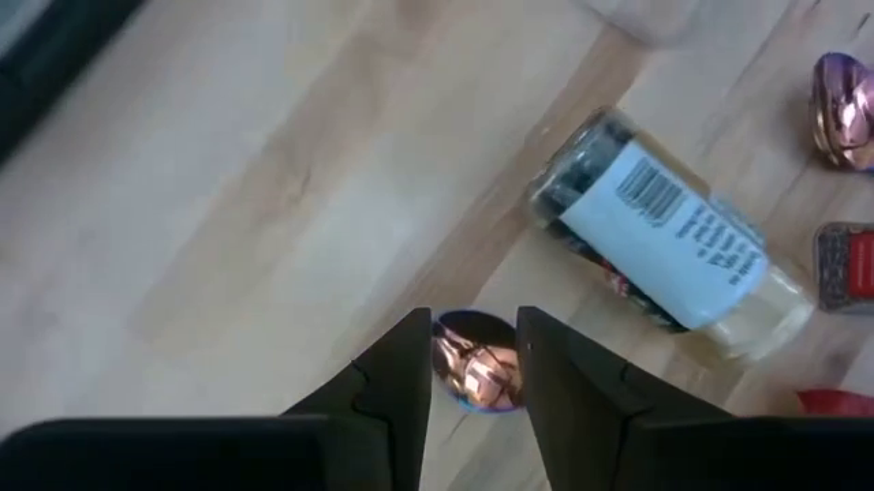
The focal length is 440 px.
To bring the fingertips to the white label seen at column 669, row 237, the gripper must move 7.5 centimeters to the right, 0.4 centimeters up and 5.8 centimeters forward.
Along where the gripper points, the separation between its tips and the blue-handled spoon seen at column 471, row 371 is 6.3 centimeters.
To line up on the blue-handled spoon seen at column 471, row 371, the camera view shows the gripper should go down.
